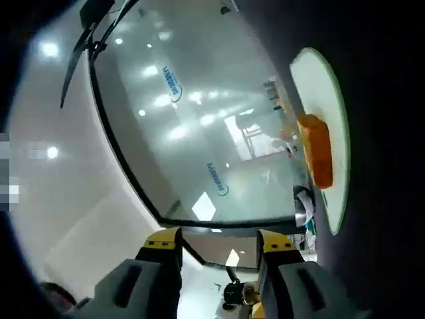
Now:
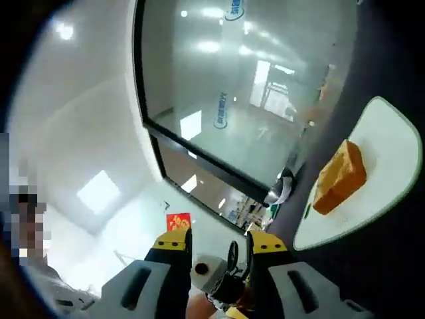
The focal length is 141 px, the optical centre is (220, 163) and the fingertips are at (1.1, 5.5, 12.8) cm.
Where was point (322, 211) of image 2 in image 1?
[326, 184]
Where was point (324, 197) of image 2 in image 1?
[314, 172]
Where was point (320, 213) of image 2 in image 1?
[328, 187]
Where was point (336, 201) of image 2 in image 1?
[327, 165]
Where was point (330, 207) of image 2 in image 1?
[328, 175]
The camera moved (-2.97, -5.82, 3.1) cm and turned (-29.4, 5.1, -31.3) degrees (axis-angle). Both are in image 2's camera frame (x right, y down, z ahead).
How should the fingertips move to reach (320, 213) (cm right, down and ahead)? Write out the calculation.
Match in image 1: (328, 187)
Lens distortion: too large to triangulate
Depth ≈ 18.2 cm
Right of the camera ≈ 16.9 cm
Down from the camera ≈ 8.5 cm
Offset = (right, down, depth) - fingertips = (16.9, 8.5, 18.2) - (1.1, 5.5, 12.8) = (15.8, 3.0, 5.4) cm
Between the fingers? no
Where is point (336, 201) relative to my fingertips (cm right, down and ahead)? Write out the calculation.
Match in image 1: (327, 165)
Lens distortion: noticeable, but triangulation still works here
With the camera's turn undone = (327, 165) rotated by (29.4, -5.1, 31.3) degrees = (314, 147)
Parallax in y = 147 - 201 = -54 px
Pixels from centre = 147 - 163 = -16 px
Depth = (focal length * move down - pixels from centre * move ahead) / parallax = (141 * (-5.82) - (-16) * 3.1) / (-54) = (-820.62 - (-49.6)) / (-54) = -771.02 / (-54) = 14.3 cm
Right of the camera ≈ 16.4 cm
Down from the camera ≈ 5.3 cm
Offset = (right, down, depth) - fingertips = (16.4, 5.3, 14.3) - (1.1, 5.5, 12.8) = (15.3, -0.2, 1.5) cm
Between the fingers? no
